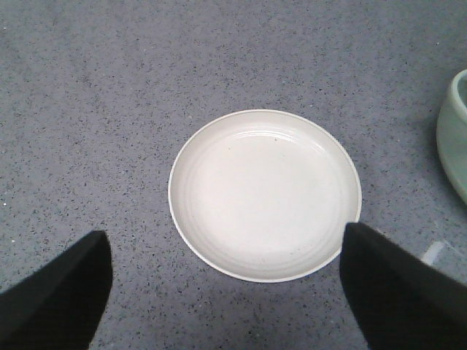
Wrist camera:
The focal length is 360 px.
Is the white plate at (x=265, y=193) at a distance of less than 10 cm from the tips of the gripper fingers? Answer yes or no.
no

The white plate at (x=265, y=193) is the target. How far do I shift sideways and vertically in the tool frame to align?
right by 4.9 cm and down by 10.6 cm

